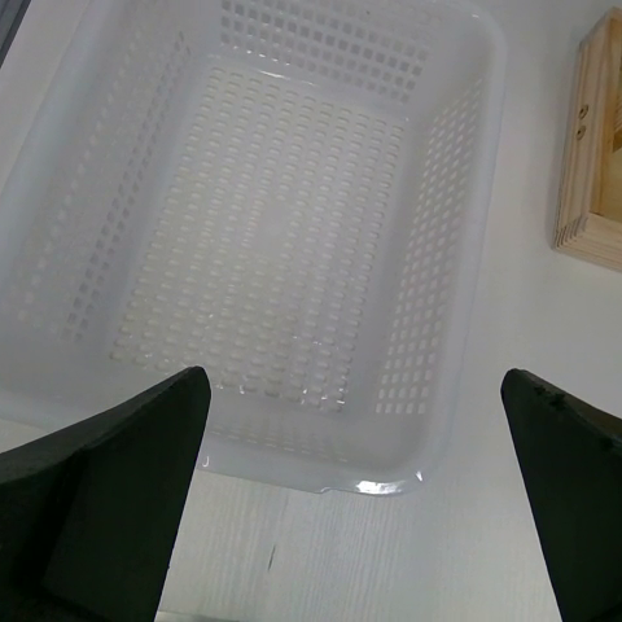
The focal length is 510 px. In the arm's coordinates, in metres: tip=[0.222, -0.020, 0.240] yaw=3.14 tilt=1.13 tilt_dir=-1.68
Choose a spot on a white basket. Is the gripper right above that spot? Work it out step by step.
White basket: pixel (248, 191)
Going straight down, the gripper lands at: (295, 419)
Error right in the image ~ -0.044 m
Error up in the image ~ 0.177 m
Image right, in the arm's axes = (cos(yaw), sin(yaw)) = (cos(3.14), sin(3.14)) = (-1.000, 0.002)
Image up, in the arm's axes = (-sin(yaw), cos(yaw)) = (-0.002, -1.000)
Move = error right * image right + error up * image up = -0.044 * (-1.000, 0.002) + 0.177 * (-0.002, -1.000) = (0.044, -0.177) m
New position = tip + move = (0.222, -0.020) + (0.044, -0.177) = (0.266, -0.197) m
Distance to move = sqrt(0.044**2 + (-0.177)**2) = 0.182 m
Lined up (within 0.02 m)? 0.182 >= 0.02, so no
